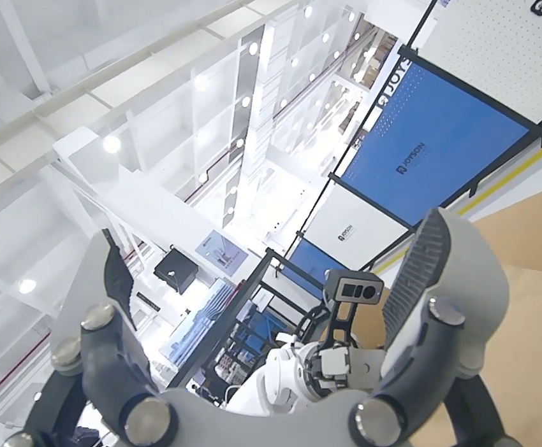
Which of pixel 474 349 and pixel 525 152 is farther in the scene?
pixel 525 152

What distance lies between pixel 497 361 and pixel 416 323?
1.008 ft

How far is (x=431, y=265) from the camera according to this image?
0.086m

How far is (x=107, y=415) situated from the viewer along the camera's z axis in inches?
2.56

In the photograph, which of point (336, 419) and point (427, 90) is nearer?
point (336, 419)

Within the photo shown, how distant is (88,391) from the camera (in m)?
0.069

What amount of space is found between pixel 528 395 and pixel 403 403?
0.271 m

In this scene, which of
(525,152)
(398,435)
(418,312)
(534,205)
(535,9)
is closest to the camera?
(398,435)

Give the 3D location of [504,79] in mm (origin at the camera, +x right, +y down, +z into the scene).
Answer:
(1533, -924, 1889)

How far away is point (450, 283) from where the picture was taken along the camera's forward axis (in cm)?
7.9

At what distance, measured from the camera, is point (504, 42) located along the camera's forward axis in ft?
5.701

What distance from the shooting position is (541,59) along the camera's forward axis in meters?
1.692

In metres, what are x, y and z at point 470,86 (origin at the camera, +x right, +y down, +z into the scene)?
(1.383, -0.924, 2.022)

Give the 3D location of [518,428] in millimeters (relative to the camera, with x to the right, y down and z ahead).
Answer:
(186, 157, 228)

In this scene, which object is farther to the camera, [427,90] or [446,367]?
[427,90]

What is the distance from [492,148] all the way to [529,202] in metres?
2.363

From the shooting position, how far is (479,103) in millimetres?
2055

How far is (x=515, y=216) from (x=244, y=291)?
89.7 centimetres

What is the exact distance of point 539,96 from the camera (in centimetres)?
183.9

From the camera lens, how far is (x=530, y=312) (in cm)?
29.4

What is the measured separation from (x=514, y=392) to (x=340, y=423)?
292mm

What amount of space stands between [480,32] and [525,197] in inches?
42.54

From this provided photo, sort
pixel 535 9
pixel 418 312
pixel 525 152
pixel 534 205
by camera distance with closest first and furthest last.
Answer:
1. pixel 418 312
2. pixel 534 205
3. pixel 535 9
4. pixel 525 152
